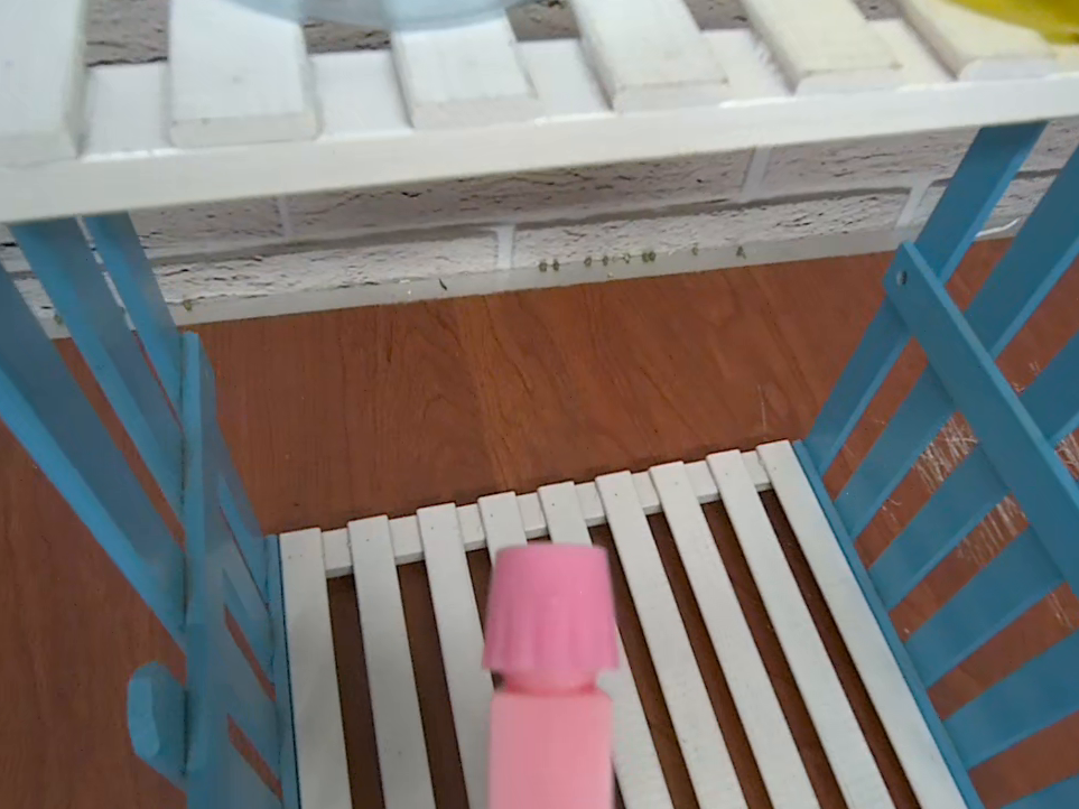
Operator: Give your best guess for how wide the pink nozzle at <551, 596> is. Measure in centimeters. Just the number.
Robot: 1.4
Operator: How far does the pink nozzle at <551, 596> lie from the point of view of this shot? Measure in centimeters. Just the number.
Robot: 8.5
